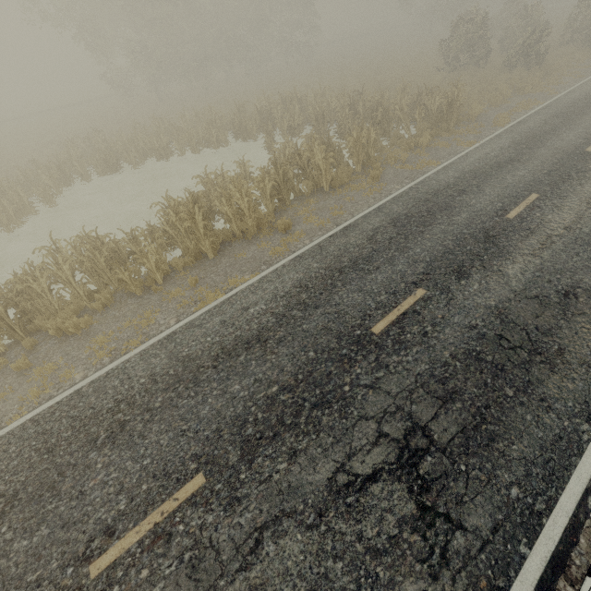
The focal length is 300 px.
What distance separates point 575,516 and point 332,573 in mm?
3279

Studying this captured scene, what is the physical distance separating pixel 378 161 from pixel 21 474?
14230 millimetres

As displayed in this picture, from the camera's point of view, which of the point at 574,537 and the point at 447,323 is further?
the point at 447,323

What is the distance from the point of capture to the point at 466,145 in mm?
13047

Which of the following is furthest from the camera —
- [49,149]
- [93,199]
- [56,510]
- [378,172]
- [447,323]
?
[49,149]

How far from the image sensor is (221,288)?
27.9 feet

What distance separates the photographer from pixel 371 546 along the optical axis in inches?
153

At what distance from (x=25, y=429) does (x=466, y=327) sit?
30.0 feet

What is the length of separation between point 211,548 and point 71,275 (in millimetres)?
8466

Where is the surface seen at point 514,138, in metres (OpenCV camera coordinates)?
(9.39, -6.74, 12.66)

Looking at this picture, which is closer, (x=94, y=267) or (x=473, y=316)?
(x=473, y=316)

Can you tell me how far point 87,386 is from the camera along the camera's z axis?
647cm

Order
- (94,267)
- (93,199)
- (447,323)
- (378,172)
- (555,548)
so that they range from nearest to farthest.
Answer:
(555,548), (447,323), (94,267), (378,172), (93,199)

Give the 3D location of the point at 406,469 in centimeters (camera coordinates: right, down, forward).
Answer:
(167, 262, 444)

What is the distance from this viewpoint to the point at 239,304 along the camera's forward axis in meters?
7.63

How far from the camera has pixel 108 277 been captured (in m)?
9.24

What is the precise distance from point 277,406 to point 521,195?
9839 mm

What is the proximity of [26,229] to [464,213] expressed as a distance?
782 inches

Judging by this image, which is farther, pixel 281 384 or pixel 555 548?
pixel 281 384

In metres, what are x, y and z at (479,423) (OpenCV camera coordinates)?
(2.97, 2.06, 4.77)

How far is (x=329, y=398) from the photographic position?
5.37 m

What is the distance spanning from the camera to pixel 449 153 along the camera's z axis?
42.4 ft
